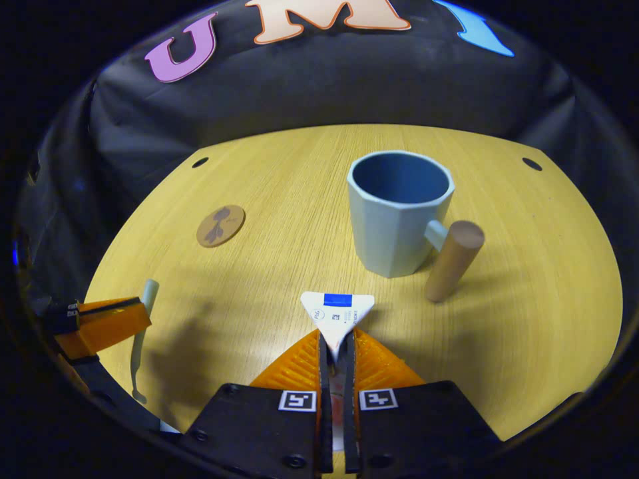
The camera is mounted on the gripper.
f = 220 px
### What depth does the camera see the pale blue cup seen at (399, 213) at? Answer in cm. Return JSON.
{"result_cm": 12.8}

### Is the white toothpaste seen at (336, 311) more in the foreground than the surface at (273, 373)? Return JSON.
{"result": false}

### Tell me how far into the scene the surface at (176, 275) sits, measured from the camera. Answer in cm. Return JSON.
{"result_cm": 26.2}

### For this image, determine the depth of the surface at (309, 161). Answer in cm. Return JSON.
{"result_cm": 36.9}

### what's the real distance the pale blue cup seen at (399, 213) to the white toothpaste seen at (336, 311)
Answer in cm. Return JSON.
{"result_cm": 8.2}

